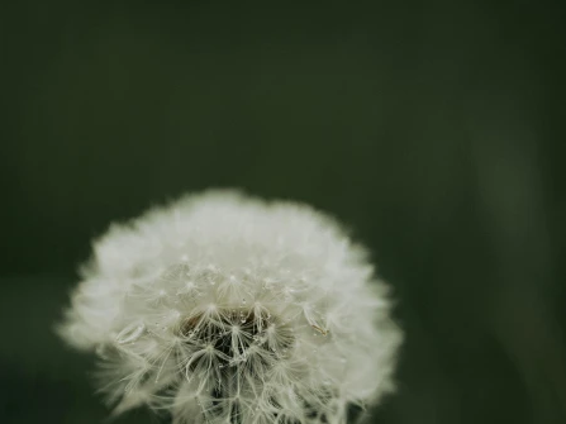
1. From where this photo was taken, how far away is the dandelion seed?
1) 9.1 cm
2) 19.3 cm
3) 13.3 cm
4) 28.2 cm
3
